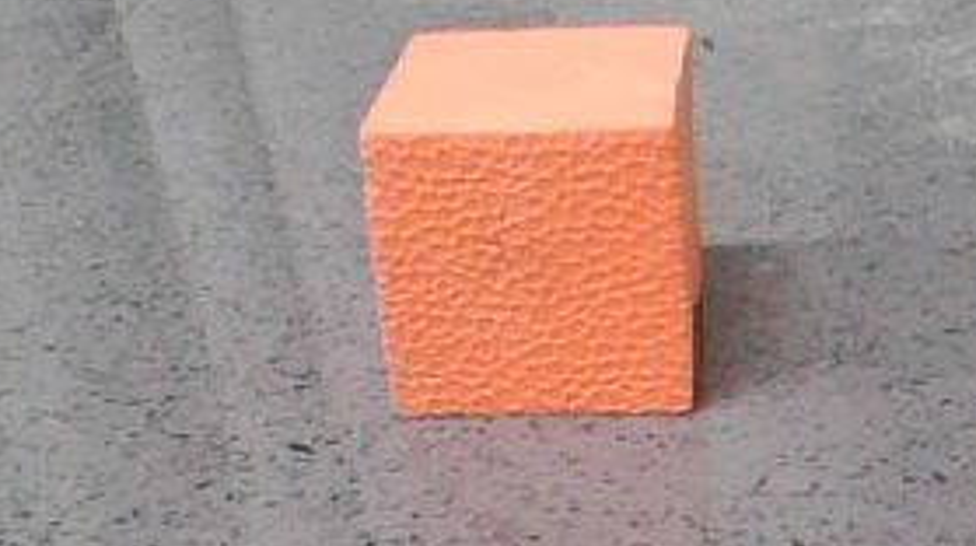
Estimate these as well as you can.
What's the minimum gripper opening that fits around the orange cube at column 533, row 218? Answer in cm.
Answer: 6.2
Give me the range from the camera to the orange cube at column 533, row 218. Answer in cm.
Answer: 31.9
